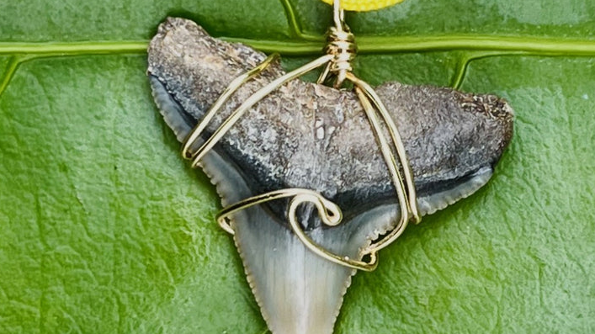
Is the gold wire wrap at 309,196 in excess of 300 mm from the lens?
nope
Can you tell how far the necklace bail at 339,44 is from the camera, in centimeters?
15.2
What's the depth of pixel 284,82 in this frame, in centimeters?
15.1
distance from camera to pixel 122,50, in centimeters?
15.4
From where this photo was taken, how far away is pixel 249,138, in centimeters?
15.1
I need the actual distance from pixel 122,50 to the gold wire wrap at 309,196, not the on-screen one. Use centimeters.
2.3
